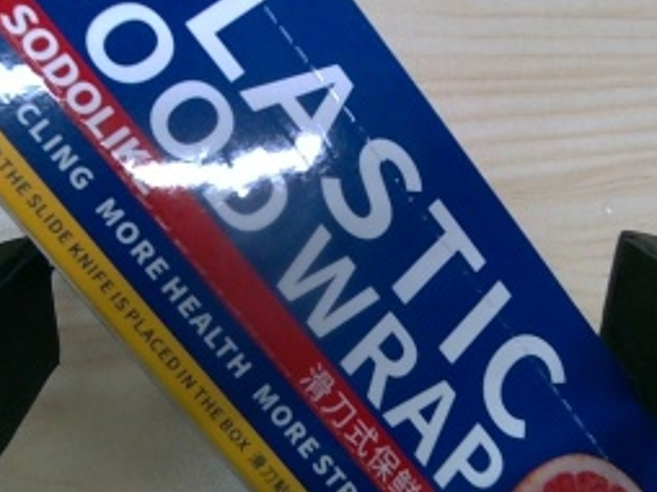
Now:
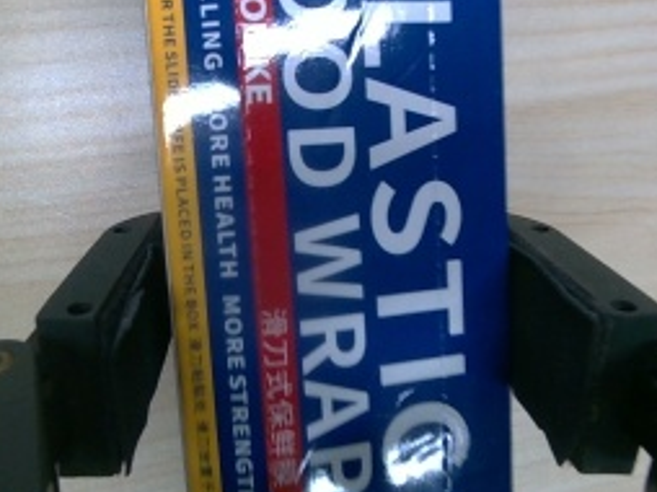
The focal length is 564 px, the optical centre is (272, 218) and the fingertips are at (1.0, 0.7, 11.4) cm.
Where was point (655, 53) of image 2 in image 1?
[534, 142]
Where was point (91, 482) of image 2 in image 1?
out of view
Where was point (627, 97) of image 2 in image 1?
[512, 185]
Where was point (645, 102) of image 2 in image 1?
[530, 190]
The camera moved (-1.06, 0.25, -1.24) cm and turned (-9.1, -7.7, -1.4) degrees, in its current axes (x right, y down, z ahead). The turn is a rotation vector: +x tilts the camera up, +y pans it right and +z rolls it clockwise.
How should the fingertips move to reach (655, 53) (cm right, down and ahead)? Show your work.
Match in image 1: (534, 142)
Lens distortion: small
Without the rotation = (534, 142) rotated by (9.1, 7.7, 1.4) degrees = (648, 46)
Parallax in x = 648 - 655 = -7 px, too small to triangulate
Depth by eye ≈ 14.4 cm
Right of the camera = (x - centre x) × depth / focal length = (655 - 272) × 14.4 / 564 = 9.8 cm
Down from the camera = (y - centre y) × depth / focal length = (53 - 218) × 14.4 / 564 = -4.2 cm
From the fingertips = (right, down, depth) - fingertips = (9.8, -4.2, 14.4) - (1.0, 0.7, 11.4) = (8.8, -4.9, 3.0) cm
Would the fingertips close on that exact spot? no
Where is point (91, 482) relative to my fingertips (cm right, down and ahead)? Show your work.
Match in image 1: out of view, so can't triangulate
Depth by eye ≈ 13.2 cm
Right of the camera = (x - centre x) × depth / focal length = (91 - 272) × 13.2 / 564 = -4.2 cm
Down from the camera = (y - centre y) × depth / focal length = (482 - 218) × 13.2 / 564 = 6.2 cm
From the fingertips = (right, down, depth) - fingertips = (-4.2, 6.2, 13.2) - (1.0, 0.7, 11.4) = (-5.2, 5.5, 1.8) cm
Would the fingertips close on that exact spot? no
